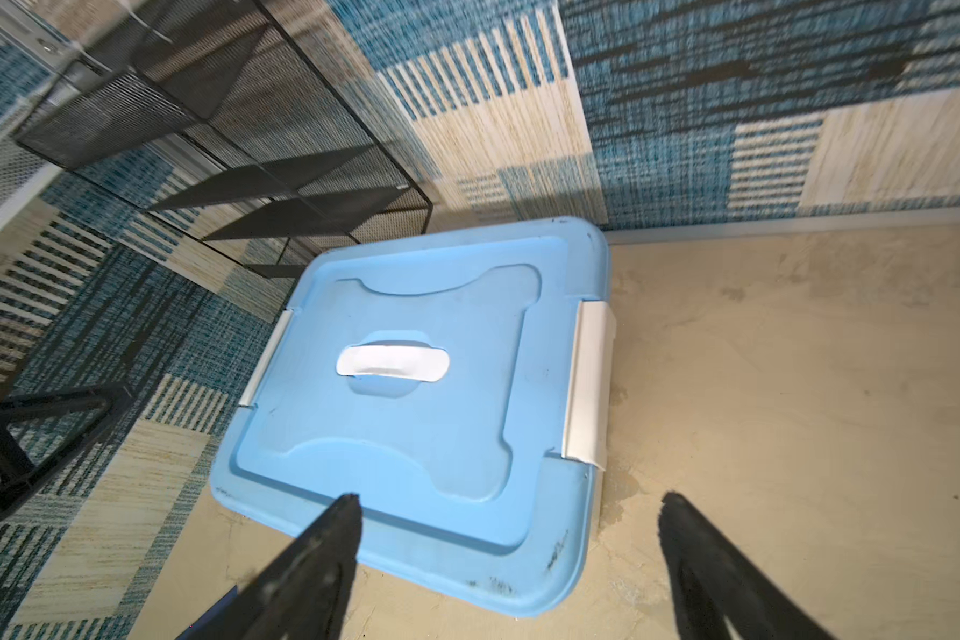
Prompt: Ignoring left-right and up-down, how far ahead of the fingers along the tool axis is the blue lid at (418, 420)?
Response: About 5.3 in

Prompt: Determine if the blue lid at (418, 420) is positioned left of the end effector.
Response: Yes

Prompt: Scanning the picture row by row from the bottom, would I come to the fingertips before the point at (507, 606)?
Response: No

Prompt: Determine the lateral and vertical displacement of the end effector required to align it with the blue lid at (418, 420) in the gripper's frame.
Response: Left 2.4 in; down 3.5 in

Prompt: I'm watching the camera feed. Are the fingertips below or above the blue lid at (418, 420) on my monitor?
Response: Below

